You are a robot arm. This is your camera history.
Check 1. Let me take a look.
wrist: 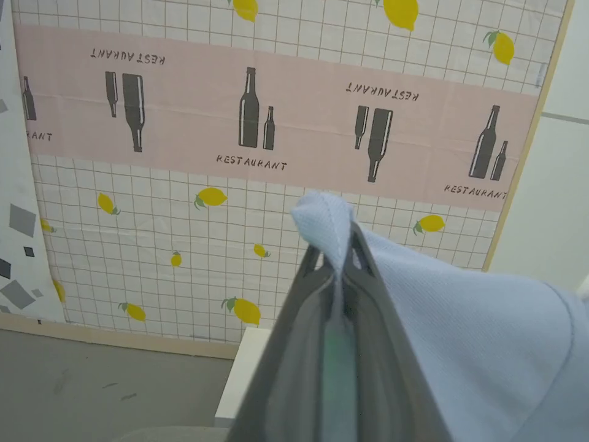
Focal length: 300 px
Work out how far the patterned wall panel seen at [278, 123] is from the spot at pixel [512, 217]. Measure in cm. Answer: distance from the patterned wall panel seen at [278, 123] to the spot at pixel [512, 217] is roughly 84.3cm
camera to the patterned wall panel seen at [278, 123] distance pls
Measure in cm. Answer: The camera's distance to the patterned wall panel seen at [278, 123] comes out to 72.1cm.
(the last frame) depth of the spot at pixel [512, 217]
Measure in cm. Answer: In camera coordinates, the spot at pixel [512, 217] has a depth of 94.0cm.
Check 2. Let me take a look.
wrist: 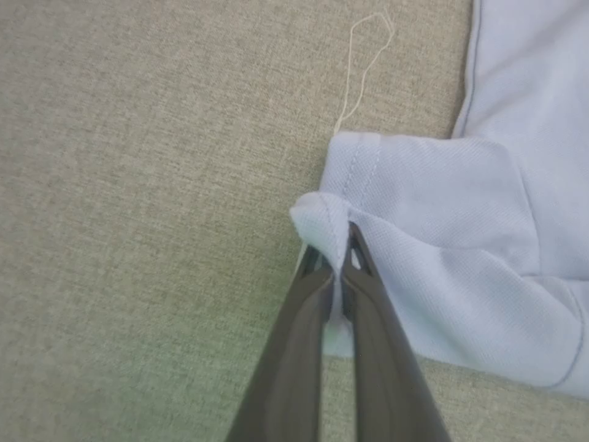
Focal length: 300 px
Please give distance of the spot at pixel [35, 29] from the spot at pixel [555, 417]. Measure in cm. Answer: The direct distance between the spot at pixel [35, 29] and the spot at pixel [555, 417] works out to 27.6cm.
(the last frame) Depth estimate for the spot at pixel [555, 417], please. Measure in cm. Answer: The spot at pixel [555, 417] lies at roughly 11.0cm from the camera.
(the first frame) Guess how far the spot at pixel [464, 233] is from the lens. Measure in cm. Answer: The range from the camera to the spot at pixel [464, 233] is 78.9cm.
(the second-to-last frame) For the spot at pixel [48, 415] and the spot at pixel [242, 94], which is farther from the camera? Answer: Comparing the spot at pixel [48, 415] with the spot at pixel [242, 94], the object at greater depth is the spot at pixel [48, 415].
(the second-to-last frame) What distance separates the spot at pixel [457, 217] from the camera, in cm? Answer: The distance from the camera to the spot at pixel [457, 217] is 77.3cm.
